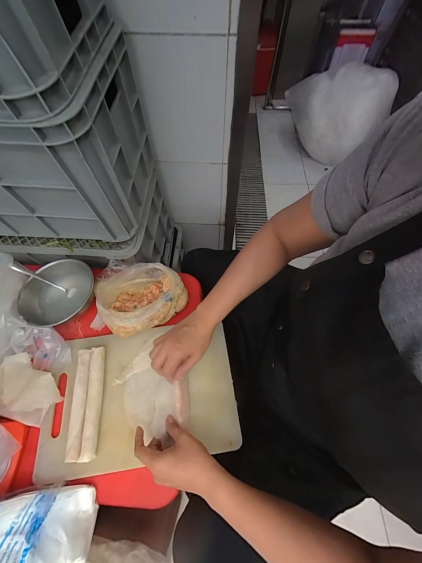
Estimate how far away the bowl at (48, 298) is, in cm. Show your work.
Edges: (19, 293), (92, 293)
Physical size ≈ 18.0 cm
Size in pixels = 92 - 19 = 73 px
Focal length ≈ 230 px
Distance from the camera = focal length · physical size / size in pixels = 230 · 18.0 / 73 = 56.7 cm
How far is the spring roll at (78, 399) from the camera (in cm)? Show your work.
Edges: (85, 349), (71, 463)
Physical size ≈ 23.4 cm
Size in pixels = √((85 - 71)² + (463 - 349)²) = 115 px
Distance from the camera = focal length · physical size / size in pixels = 230 · 23.4 / 115 = 46.8 cm
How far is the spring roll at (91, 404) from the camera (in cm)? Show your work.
Edges: (100, 347), (87, 462)
Physical size ≈ 23.8 cm
Size in pixels = √((100 - 87)² + (462 - 347)²) = 116 px
Distance from the camera = focal length · physical size / size in pixels = 230 · 23.8 / 116 = 47.2 cm
